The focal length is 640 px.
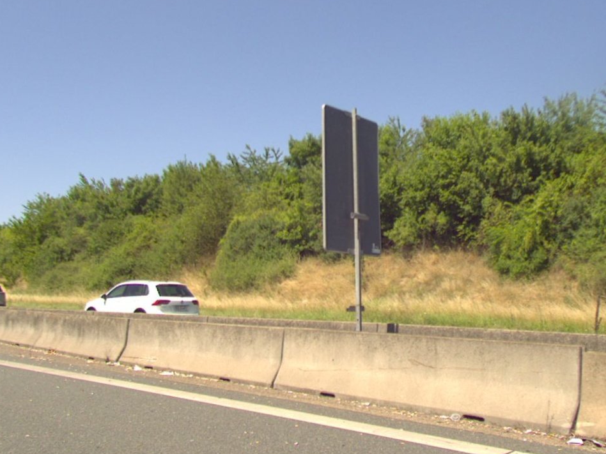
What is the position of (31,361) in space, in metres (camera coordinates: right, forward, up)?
(-5.15, 11.98, -2.48)

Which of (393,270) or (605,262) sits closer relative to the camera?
(605,262)

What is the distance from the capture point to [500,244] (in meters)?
33.0

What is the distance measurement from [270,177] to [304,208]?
1362cm

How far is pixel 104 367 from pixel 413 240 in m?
27.9

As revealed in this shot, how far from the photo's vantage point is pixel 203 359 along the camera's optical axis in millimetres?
9641

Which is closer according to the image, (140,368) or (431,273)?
(140,368)

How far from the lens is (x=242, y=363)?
897cm

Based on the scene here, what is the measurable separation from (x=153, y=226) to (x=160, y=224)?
1.62 m

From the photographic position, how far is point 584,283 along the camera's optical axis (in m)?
28.4

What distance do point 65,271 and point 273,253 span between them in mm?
25788

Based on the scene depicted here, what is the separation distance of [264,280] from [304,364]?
32.7 meters

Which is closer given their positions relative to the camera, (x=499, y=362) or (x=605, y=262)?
(x=499, y=362)

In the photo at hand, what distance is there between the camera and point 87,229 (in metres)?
62.7

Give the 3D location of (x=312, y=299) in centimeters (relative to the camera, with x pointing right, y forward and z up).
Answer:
(56, 3751, -419)

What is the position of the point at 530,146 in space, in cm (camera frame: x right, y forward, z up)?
(1195, 3364, 408)

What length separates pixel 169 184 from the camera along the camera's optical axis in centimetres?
5961

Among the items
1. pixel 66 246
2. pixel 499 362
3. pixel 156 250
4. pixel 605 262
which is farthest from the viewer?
pixel 66 246

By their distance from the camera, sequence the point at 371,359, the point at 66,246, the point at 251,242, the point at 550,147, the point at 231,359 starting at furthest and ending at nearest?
the point at 66,246 → the point at 251,242 → the point at 550,147 → the point at 231,359 → the point at 371,359

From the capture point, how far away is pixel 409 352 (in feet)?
23.4

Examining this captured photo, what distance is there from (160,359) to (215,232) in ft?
139

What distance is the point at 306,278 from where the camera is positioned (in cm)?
4004

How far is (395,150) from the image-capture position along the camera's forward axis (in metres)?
48.7
